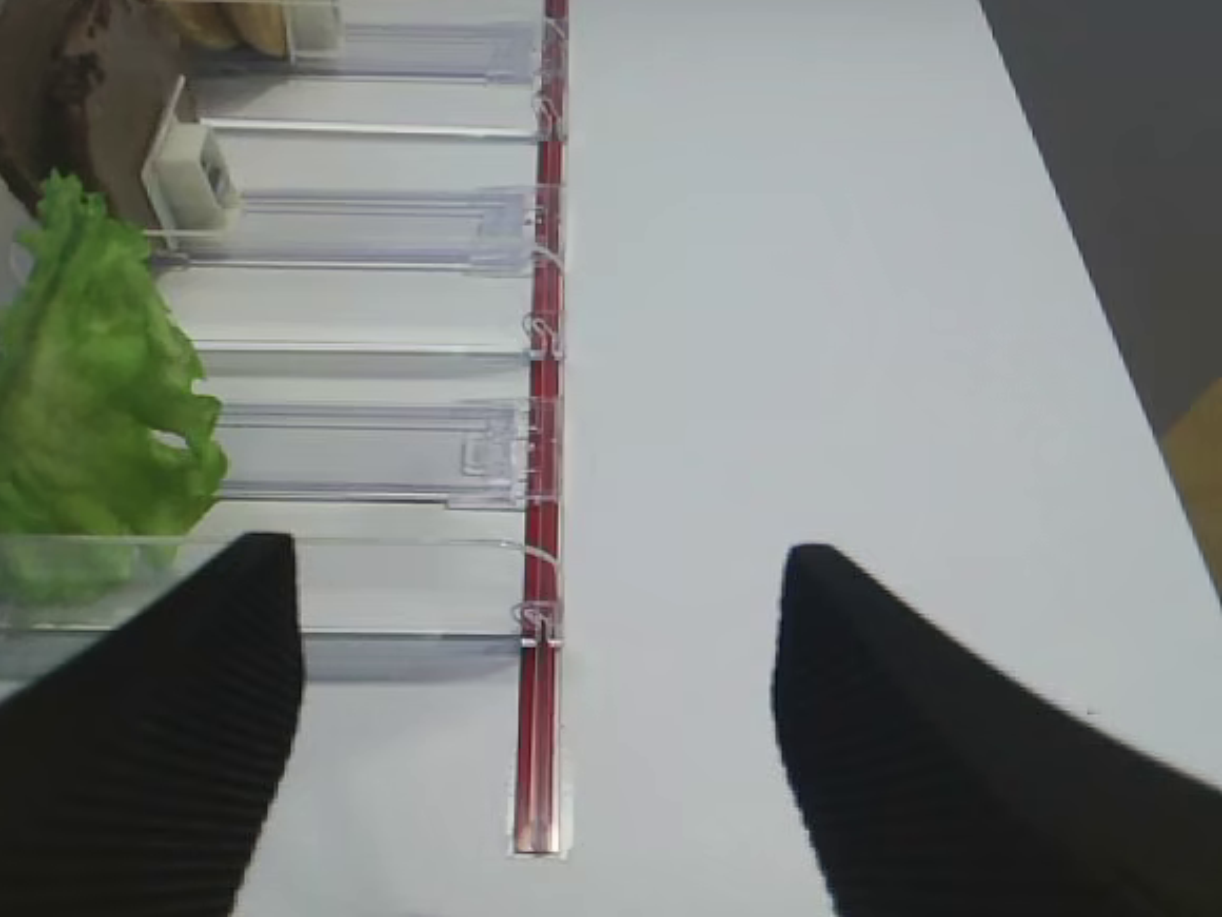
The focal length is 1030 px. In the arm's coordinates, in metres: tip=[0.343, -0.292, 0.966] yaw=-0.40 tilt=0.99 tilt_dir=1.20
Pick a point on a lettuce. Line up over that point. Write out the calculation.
Lettuce: at (81, 433)
Spot straight below the gripper: (577, 872)
Gap right in the picture ≈ -0.133 m
Gap up in the picture ≈ 0.101 m
Picture right, in the arm's axes = (cos(yaw), sin(yaw)) = (cos(-0.40), sin(-0.40)) = (0.921, -0.389)
Picture up, in the arm's axes = (-sin(yaw), cos(yaw)) = (0.389, 0.921)
Move = gap right · picture right + gap up · picture up = -0.133 · (0.921, -0.389) + 0.101 · (0.389, 0.921) = (-0.083, 0.145) m
Goal = tip + move = (0.343, -0.292) + (-0.083, 0.145) = (0.260, -0.147) m
Length of the move = √((-0.083)² + 0.145²) = 0.167 m
Already lined up (within 0.02 m)? 0.167 ≥ 0.02, so no
